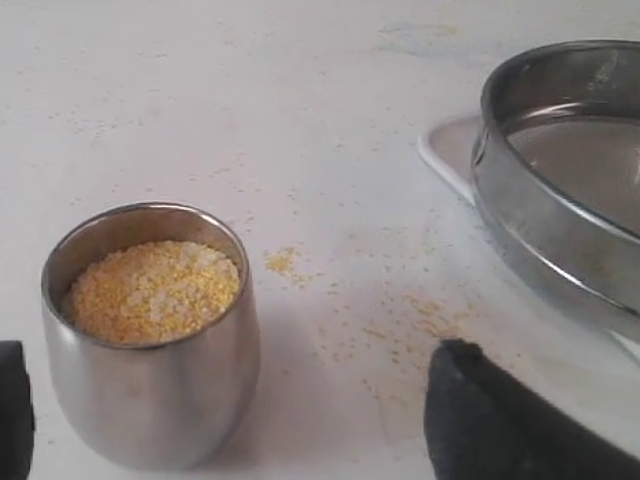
direction to move the sieve at column 566, row 166 to reach the small steel cup at column 155, row 406, left or right: left
the on-screen vertical direction for getting the small steel cup at column 155, row 406 to the sieve at column 566, row 166 is up
the depth move for the sieve at column 566, row 166 to reach the small steel cup at column 155, row 406, relative to the camera, is closer
